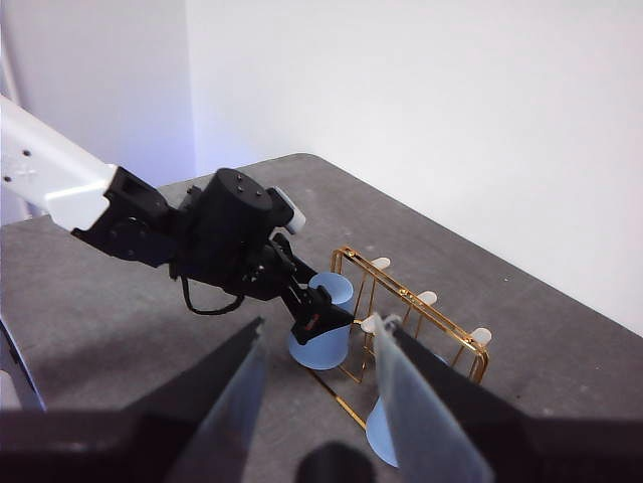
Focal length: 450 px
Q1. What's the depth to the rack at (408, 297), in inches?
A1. Roughly 20.9 in.

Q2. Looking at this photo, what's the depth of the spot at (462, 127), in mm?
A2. The depth is 846 mm.

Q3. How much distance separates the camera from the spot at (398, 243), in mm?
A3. The camera is 898 mm from the spot at (398, 243).

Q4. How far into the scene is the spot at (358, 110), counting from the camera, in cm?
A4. 101.1 cm from the camera.

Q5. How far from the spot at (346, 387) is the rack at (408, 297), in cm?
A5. It comes to 16.7 cm.

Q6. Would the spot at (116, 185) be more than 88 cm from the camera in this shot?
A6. no

